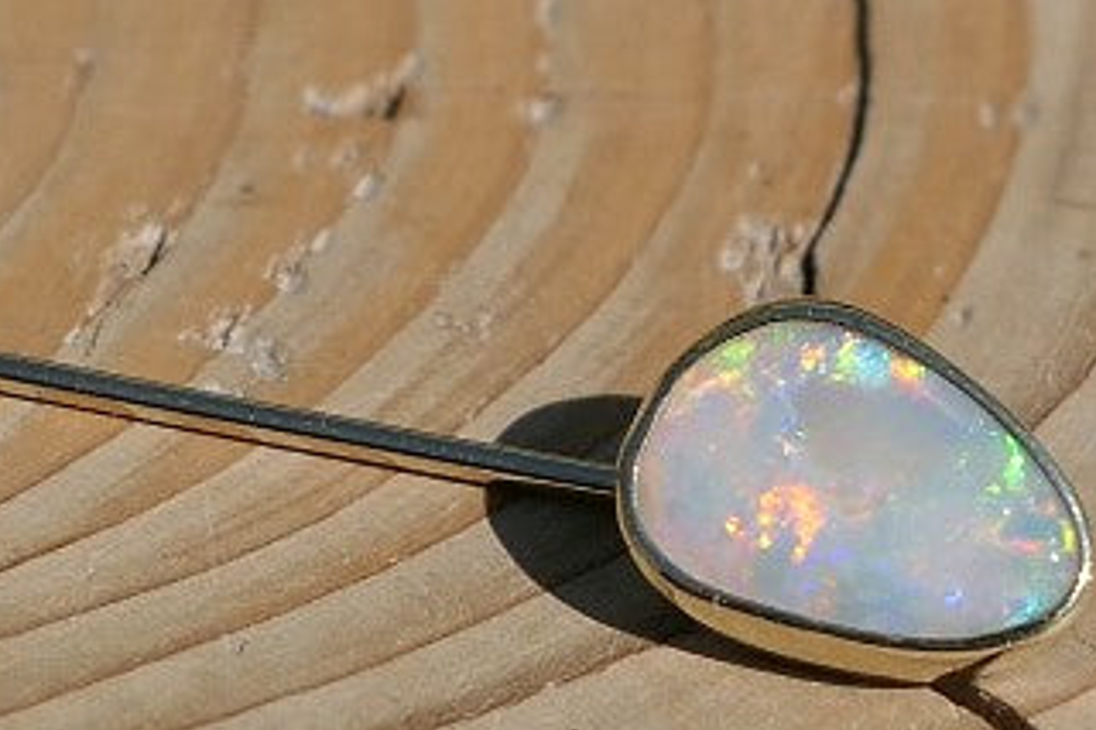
the opal stone near column 847, row 488 ↔ the spot at column 162, row 632 distance (inches) ... 0.8
viewer distance to the opal stone (inches) ... 5.3
measured depth of the spot at column 207, row 87 (inches) ... 6.0
the spot at column 162, row 632 z distance from camera (inches) ... 5.1
the spot at column 744, row 406 distance from viewpoint (inches) ... 5.3
measured depth of the spot at column 1090, row 711 (inches) ... 5.0
estimated 3D distance, the spot at column 744, row 406 to the spot at column 1090, row 711 (inches) ... 0.6
